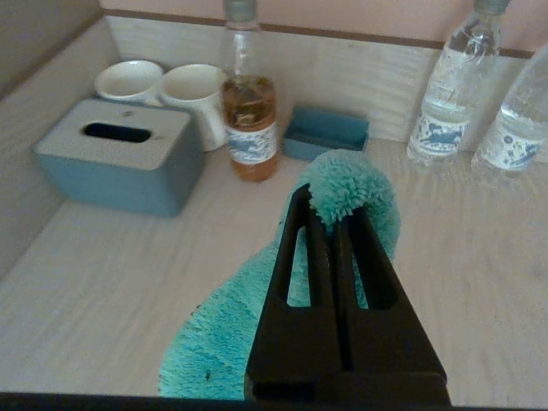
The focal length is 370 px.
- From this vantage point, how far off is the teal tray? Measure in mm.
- 525 mm.
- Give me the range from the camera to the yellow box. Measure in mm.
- This image doesn't seem to have a yellow box in it.
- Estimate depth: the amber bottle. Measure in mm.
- 433 mm.
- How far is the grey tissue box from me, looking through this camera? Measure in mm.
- 425 mm.
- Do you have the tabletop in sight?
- Yes.
